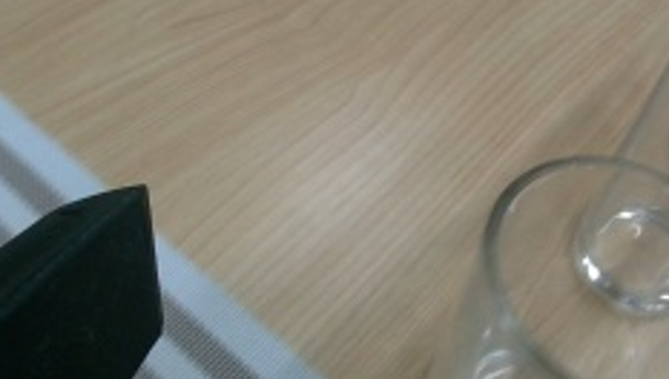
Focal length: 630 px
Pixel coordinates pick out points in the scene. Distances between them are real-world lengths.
1. Work out how far the spot at (277, 188) is from the spot at (311, 334).
6.9cm
2. Work out how far the spot at (613, 76) is from the spot at (368, 251).
17.5cm
3. Work out how far the spot at (142, 18) is from the spot at (412, 363).
22.5cm
4. Judging by depth only, is the spot at (277, 188) nearer to the viewer than the spot at (412, 363)? Answer yes or no.
no
5. For this image, determine the depth of the spot at (179, 165).
27.9cm
6. Need depth of the spot at (142, 18) from the camera.
33.4cm
7. If I'm looking through this camera, how far away is the spot at (613, 76)?
32.4cm
8. Along the viewing direction, how far away is the spot at (311, 334)?
23.5cm
